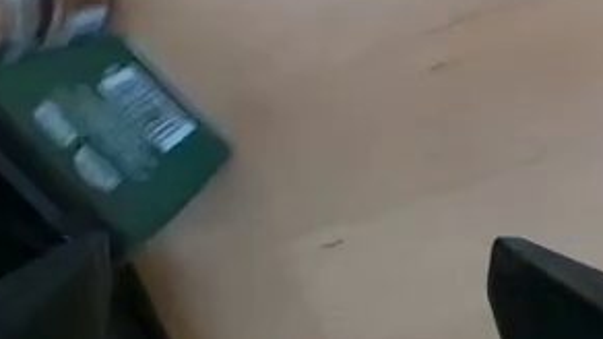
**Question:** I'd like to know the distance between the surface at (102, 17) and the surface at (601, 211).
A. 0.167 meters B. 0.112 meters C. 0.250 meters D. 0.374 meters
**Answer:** A

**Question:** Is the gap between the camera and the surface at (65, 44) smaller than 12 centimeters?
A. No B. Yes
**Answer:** A

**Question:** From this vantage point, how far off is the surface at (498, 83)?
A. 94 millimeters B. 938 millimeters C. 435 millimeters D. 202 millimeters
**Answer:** D

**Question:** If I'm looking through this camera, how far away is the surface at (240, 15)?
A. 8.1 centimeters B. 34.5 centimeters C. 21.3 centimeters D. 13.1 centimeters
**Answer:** C

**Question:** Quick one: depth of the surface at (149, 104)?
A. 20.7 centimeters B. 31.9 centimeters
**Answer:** A

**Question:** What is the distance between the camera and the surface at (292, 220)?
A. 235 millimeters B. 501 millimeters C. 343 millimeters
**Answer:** A

